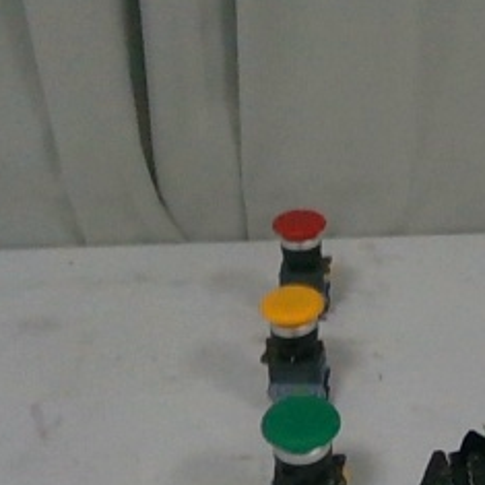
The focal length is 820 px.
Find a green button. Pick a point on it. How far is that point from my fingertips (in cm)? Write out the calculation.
Where the fingertips would meet: pixel (423, 467), depth ≈ 10.0 cm
Green button: pixel (300, 426), depth ≈ 39.3 cm
Ahead = object depth − fingertip depth = 39.3 − 10.0 = 29.3 cm
Right of the fingertips ≈ -3.6 cm
Down from the fingertips ≈ 4.6 cm
Total distance = √(ahead² + right² + down²) = √(29.3² + (-3.6)² + 4.6²) = 29.9 cm
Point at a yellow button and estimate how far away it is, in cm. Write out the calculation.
Location: (289, 308)
Edges: (261, 307), (322, 307)
Span in the image = 322 − 261 = 61 px
Real span ≈ 3.7 cm
Depth = focal length × real span ÷ span in the image = 820 × 3.7 ÷ 61 = 49.7 cm
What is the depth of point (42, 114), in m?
0.64
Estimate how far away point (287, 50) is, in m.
0.61
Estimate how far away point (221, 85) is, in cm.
62.6
